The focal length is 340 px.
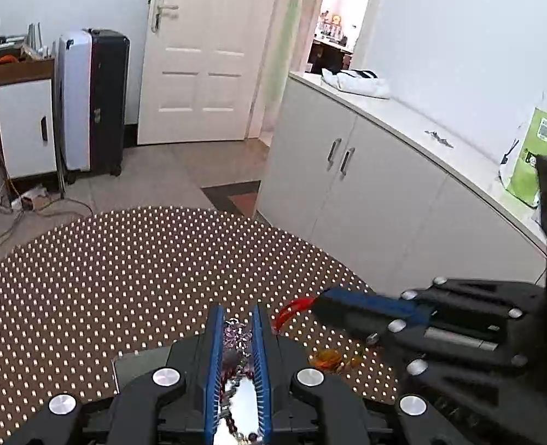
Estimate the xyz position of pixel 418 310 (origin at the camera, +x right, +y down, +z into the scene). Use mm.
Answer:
(76, 44, 158)

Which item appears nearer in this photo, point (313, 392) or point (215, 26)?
point (313, 392)

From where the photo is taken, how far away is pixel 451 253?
2.842 feet

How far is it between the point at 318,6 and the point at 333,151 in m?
1.725

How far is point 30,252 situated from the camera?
1.128 ft

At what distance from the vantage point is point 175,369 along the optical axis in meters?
0.076

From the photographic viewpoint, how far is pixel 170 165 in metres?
1.978

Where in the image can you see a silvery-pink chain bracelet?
(235, 341)

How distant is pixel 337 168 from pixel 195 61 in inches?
51.92

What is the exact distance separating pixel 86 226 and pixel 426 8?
154.1 centimetres

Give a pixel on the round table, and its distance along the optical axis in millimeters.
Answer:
[127, 270], 373 millimeters

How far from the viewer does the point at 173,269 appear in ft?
1.299

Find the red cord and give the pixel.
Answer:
[291, 311]

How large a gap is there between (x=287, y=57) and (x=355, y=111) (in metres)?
1.440

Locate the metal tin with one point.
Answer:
[141, 366]

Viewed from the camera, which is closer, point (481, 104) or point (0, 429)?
point (0, 429)

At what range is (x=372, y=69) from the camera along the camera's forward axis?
4.880 feet

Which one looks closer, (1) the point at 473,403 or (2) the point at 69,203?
(1) the point at 473,403

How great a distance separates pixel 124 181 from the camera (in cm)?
172.6

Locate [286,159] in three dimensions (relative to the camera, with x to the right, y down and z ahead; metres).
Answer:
(0.056, -0.265, 1.393)

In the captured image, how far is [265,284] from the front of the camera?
0.415m
